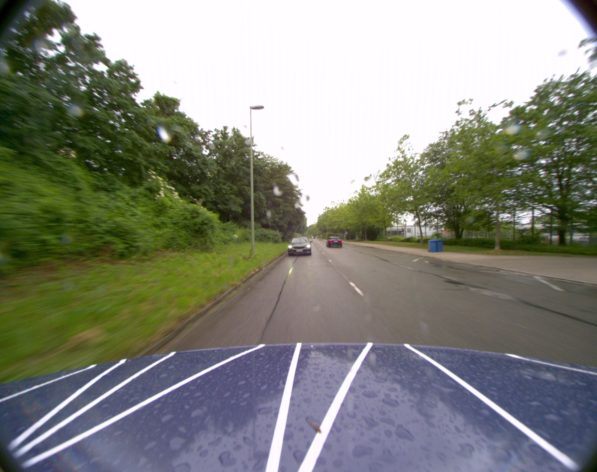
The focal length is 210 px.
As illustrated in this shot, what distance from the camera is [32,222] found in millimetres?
5446

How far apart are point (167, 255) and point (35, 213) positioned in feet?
16.0

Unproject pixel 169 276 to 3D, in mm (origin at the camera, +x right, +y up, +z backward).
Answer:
(-4018, -1187, -6474)

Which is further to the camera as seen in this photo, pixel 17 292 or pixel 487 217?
pixel 487 217

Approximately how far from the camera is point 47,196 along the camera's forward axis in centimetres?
645

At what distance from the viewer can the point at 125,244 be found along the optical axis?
310 inches

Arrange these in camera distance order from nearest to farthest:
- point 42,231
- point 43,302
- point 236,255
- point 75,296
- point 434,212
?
point 43,302 → point 75,296 → point 42,231 → point 236,255 → point 434,212

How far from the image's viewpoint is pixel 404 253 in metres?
18.8

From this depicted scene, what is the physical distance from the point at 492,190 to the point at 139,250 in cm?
2062

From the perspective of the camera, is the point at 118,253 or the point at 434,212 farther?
the point at 434,212

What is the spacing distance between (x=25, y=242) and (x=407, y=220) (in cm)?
3717

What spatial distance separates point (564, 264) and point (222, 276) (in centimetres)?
1600

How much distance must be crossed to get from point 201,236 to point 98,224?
5357 mm

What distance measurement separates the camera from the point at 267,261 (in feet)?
40.7

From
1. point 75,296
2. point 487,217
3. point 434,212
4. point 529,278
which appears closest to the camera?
point 75,296

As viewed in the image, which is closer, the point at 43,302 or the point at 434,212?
the point at 43,302

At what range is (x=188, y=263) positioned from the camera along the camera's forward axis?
9.29m

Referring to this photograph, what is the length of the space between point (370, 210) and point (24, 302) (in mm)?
34275

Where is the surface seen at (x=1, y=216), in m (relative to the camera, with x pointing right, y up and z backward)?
(-6.58, 0.49, -4.62)

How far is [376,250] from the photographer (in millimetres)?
22286

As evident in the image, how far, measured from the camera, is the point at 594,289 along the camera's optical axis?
6.59m

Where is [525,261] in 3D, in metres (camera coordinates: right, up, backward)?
(12.44, -1.28, -11.56)

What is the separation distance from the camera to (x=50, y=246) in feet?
19.1
